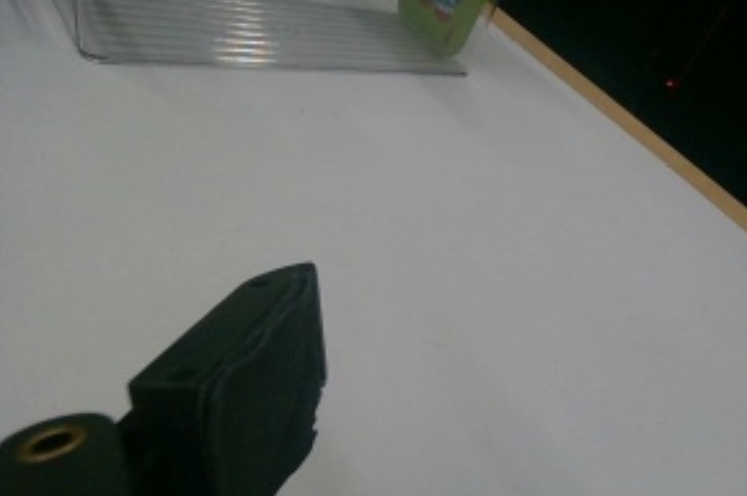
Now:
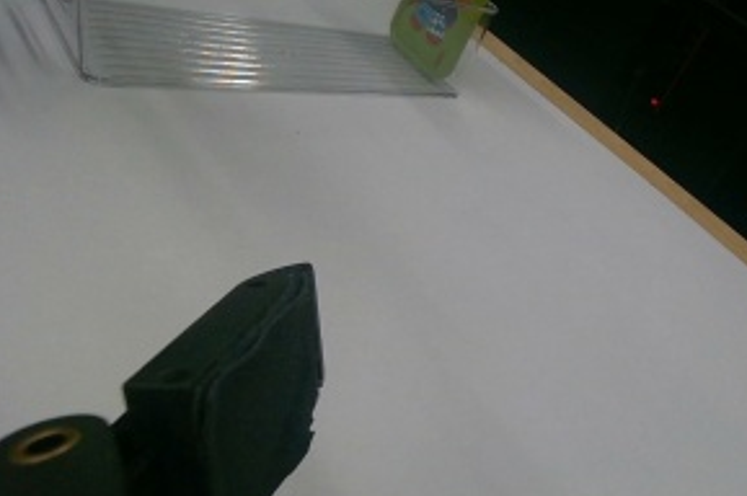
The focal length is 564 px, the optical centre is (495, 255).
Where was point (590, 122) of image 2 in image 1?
[604, 102]
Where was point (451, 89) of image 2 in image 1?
[460, 67]
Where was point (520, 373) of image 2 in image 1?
[530, 361]
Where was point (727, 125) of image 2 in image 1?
[745, 105]
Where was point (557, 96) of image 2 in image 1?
[570, 75]
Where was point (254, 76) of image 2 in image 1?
[257, 53]
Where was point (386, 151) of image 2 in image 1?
[393, 131]
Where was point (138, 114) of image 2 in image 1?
[137, 94]
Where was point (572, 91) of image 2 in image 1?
[586, 71]
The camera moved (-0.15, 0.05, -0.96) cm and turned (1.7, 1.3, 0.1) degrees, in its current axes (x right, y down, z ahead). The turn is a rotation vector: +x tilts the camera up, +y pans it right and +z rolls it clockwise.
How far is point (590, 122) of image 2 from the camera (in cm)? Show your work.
Same point in image 1: (604, 102)
Lens distortion: small
With the camera's turn undone = (604, 102) rotated by (-1.7, -1.3, -0.1) degrees = (590, 120)
Shift in y = 120 - 122 = -2 px, too small to triangulate
Depth ≈ 58.9 cm
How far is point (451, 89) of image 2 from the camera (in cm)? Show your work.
Same point in image 1: (460, 67)
Lens distortion: small
With the camera's turn undone = (460, 67) rotated by (-1.7, -1.3, -0.1) degrees = (447, 85)
Shift in x = 447 - 451 = -4 px, too small to triangulate
Depth ≈ 44.6 cm
